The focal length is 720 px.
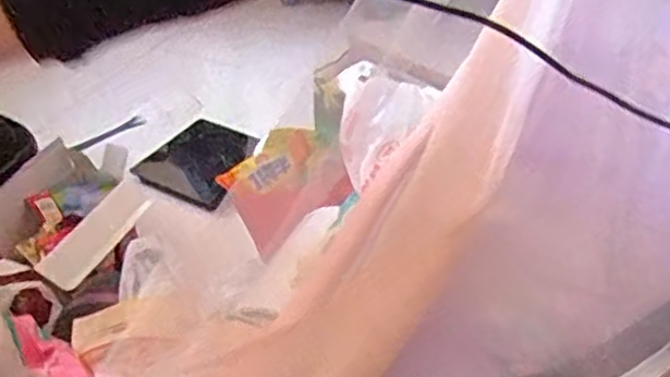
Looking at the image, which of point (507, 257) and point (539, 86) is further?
point (539, 86)

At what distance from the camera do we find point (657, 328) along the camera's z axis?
0.602 meters

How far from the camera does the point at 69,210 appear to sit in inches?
48.94

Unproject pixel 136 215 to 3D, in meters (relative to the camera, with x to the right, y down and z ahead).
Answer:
(-0.350, 0.049, 1.257)

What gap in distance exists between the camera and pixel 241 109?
1.850 m

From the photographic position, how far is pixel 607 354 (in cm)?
60.3

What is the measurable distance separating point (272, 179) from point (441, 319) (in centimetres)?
62.2

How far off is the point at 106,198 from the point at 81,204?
4.4 cm

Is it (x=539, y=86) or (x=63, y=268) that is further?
(x=63, y=268)

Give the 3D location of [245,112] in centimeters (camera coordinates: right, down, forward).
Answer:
(-23.1, -19.1, 186.9)

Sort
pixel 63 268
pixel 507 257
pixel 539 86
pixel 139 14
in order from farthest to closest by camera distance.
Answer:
1. pixel 63 268
2. pixel 539 86
3. pixel 507 257
4. pixel 139 14

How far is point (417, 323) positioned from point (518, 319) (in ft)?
0.303

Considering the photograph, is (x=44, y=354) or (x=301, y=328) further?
(x=44, y=354)

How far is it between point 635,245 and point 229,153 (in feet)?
4.016

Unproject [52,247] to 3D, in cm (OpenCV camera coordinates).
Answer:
(-46.6, 9.9, 116.8)

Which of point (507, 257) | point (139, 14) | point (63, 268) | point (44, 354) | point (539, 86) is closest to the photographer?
point (139, 14)

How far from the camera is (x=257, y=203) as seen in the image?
119.6 centimetres

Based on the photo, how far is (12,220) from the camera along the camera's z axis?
122.4 centimetres

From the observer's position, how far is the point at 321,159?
3.998ft

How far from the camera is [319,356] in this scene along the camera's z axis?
0.592 metres

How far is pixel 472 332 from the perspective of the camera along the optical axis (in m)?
0.633

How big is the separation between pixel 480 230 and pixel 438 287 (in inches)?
2.95

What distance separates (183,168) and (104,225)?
1.651 ft
